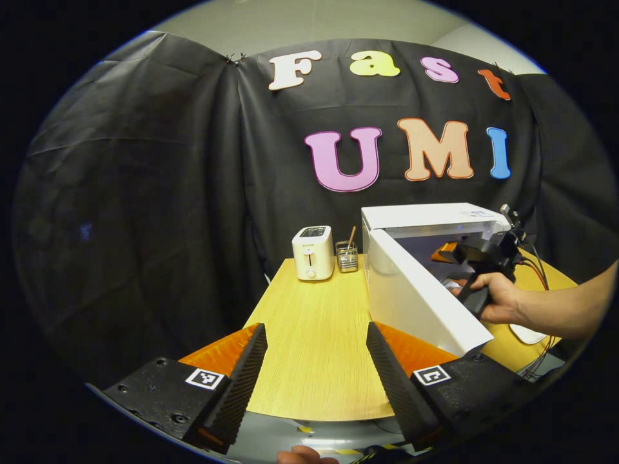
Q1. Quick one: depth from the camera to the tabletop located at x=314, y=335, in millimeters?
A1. The depth is 411 millimeters.

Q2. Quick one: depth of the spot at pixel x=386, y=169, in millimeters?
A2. The depth is 742 millimeters.

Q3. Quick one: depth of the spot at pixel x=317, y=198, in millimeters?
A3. The depth is 846 millimeters.

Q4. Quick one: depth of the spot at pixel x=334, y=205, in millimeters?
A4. The depth is 842 millimeters.

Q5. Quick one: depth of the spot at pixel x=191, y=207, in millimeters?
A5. The depth is 563 millimeters.

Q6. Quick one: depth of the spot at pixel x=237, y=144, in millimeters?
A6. The depth is 778 millimeters.

